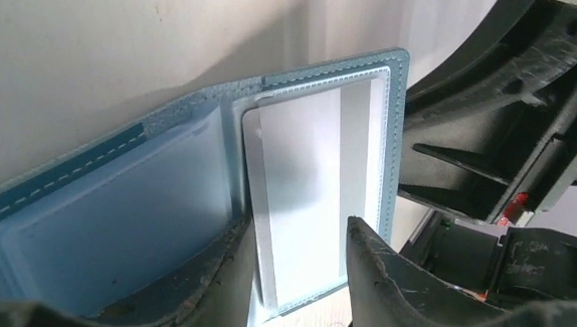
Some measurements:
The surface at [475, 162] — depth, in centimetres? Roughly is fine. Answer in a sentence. The range from the camera to the surface at [475, 162] is 19 centimetres.
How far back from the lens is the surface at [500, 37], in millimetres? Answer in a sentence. The depth of the surface at [500, 37] is 193 millimetres.
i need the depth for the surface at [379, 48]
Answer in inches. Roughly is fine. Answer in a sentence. The surface at [379, 48] lies at roughly 9 inches from the camera.
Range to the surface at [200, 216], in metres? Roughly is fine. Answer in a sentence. The surface at [200, 216] sits 0.12 metres from the camera.
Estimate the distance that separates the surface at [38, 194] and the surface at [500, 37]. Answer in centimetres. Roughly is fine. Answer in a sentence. The straight-line distance between the surface at [38, 194] and the surface at [500, 37] is 19 centimetres.
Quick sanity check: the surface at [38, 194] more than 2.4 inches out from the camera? yes
